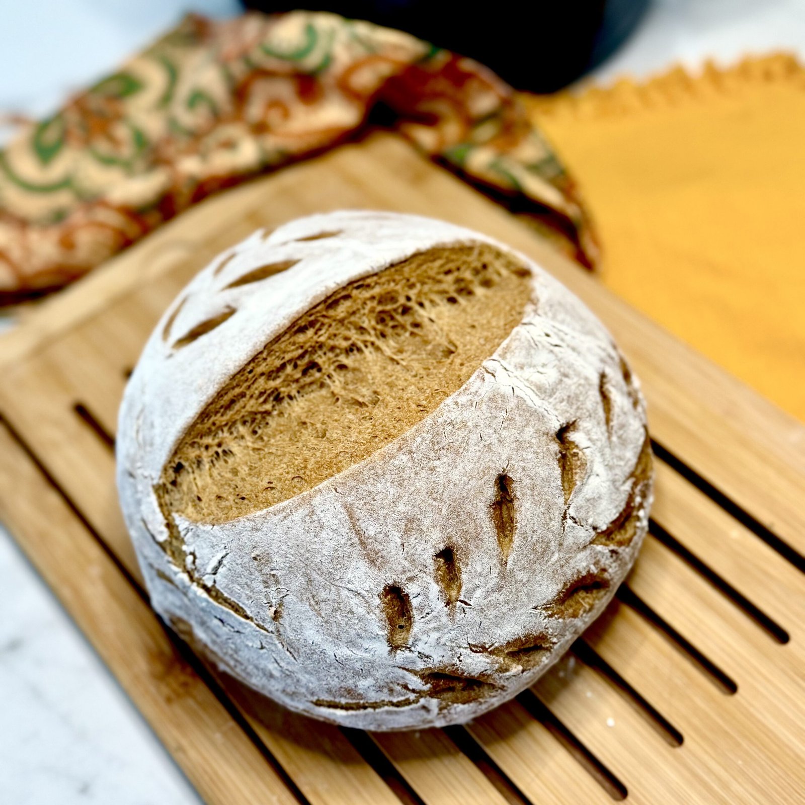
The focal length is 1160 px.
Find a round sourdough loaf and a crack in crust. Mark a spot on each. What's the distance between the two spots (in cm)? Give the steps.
Round sourdough loaf: at (383, 469), depth ~ 41.1 cm
Crack in crust: at (343, 378), depth ~ 44.0 cm
Difference across the image ~ 3.6 cm
Depth difference = 44.0 - 41.1 = 2.9 cm
Total distance = sqrt(difference across the image**2 + depth difference**2) = sqrt(3.6**2 + 2.9**2) = 4.6 cm
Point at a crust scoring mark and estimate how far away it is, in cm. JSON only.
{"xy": [436, 690], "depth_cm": 42.8}
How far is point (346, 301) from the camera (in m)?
0.446
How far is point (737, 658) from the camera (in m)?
0.472
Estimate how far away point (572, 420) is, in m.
0.431
